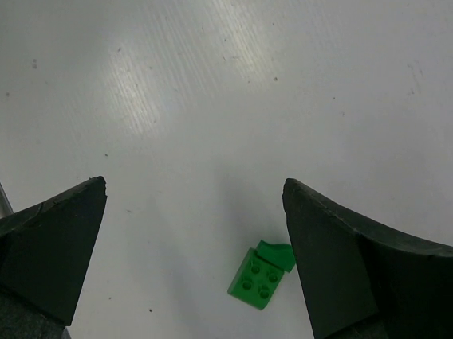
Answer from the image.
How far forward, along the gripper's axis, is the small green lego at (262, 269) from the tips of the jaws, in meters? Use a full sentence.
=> Moving straight along its axis, the tool tip reaches the level of the small green lego at (262, 269) after 0.008 m.
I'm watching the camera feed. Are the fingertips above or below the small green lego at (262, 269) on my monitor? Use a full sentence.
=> In the image, the fingertips are above the small green lego at (262, 269).
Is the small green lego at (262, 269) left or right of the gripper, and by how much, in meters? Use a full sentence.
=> In the left-right direction, the small green lego at (262, 269) is displaced from the claw by 0.055 m right.
